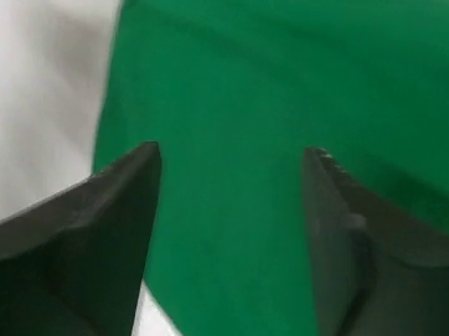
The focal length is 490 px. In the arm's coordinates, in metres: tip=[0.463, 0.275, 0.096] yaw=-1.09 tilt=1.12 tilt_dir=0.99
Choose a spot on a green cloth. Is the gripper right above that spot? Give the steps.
Green cloth: pixel (258, 51)
Where the gripper would land: (361, 147)
Error right in the image ~ -0.054 m
Error up in the image ~ 0.044 m
Image right, in the arm's axes = (cos(yaw), sin(yaw)) = (cos(-1.09), sin(-1.09)) = (0.462, -0.887)
Image up, in the arm's axes = (-sin(yaw), cos(yaw)) = (0.887, 0.462)
Move = error right * image right + error up * image up = -0.054 * (0.462, -0.887) + 0.044 * (0.887, 0.462) = (0.014, 0.068) m
New position = tip + move = (0.463, 0.275) + (0.014, 0.068) = (0.477, 0.343) m
Distance to move = sqrt(0.014**2 + 0.068**2) = 0.069 m
Lined up (within 0.02 m)? 0.069 >= 0.02, so no
